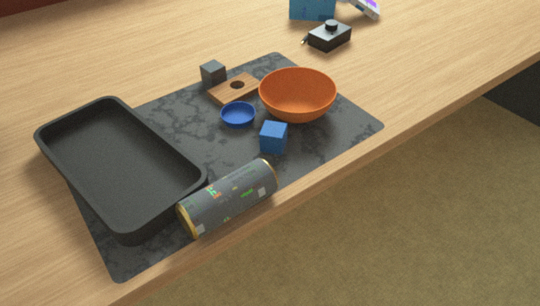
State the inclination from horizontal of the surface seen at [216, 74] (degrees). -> 90
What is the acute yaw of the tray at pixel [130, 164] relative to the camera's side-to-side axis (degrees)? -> 44
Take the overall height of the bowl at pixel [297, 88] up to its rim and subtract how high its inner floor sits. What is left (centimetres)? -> 4
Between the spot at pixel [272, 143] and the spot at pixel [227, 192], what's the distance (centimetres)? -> 13
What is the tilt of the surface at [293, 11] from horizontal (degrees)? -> 90
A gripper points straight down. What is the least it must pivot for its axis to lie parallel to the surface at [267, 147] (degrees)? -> 0
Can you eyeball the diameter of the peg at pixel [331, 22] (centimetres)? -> 3
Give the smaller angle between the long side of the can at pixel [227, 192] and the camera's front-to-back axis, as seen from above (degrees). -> 54
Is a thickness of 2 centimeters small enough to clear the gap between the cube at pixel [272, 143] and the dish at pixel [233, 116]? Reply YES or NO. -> YES
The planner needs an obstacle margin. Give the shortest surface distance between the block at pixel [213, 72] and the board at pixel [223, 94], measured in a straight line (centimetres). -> 1
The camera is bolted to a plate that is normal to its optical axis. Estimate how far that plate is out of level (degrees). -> 45
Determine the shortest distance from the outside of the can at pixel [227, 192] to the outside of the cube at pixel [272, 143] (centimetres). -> 5
